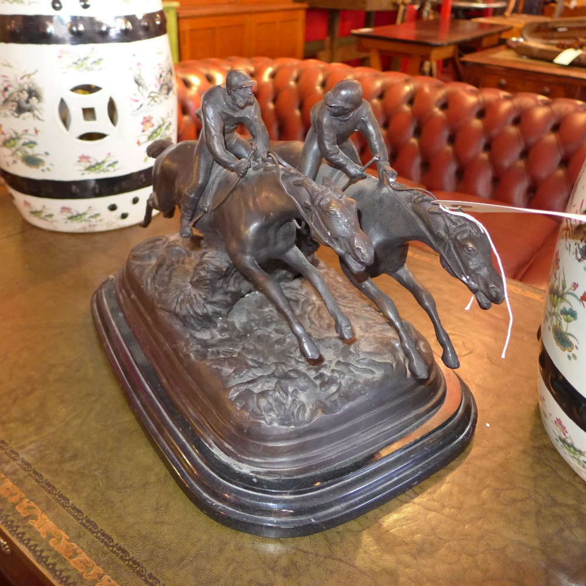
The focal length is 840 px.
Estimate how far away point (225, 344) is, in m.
0.819
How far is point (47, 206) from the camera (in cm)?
113.6
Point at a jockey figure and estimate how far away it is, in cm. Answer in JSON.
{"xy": [224, 138], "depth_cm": 77.7}
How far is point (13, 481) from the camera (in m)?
0.764
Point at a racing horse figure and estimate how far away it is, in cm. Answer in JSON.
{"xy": [392, 246], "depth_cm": 72.9}
